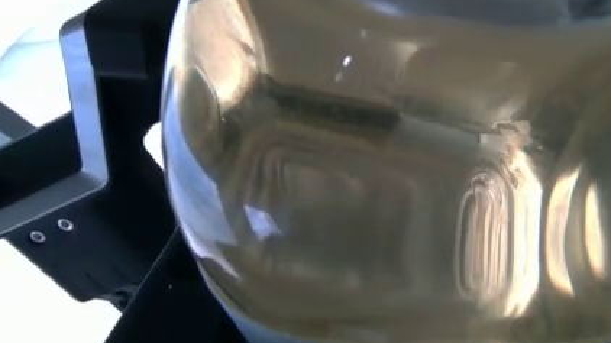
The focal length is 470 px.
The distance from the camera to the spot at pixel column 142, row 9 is 19 centimetres.
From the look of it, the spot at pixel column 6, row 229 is 25 centimetres from the camera.
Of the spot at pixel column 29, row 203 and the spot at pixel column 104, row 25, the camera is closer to the spot at pixel column 104, row 25.
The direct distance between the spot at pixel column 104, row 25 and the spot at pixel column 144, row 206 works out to 10 centimetres.
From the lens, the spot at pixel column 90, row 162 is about 23 centimetres away.
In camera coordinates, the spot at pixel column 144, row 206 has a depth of 25 centimetres.
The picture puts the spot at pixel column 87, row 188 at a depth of 24 centimetres.
